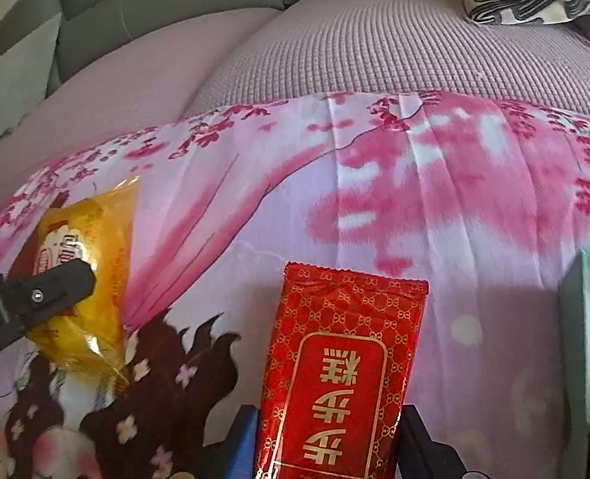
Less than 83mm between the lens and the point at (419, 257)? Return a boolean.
False
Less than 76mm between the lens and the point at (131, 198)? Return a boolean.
False
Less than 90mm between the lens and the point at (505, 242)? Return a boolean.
False
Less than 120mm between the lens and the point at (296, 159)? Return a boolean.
False
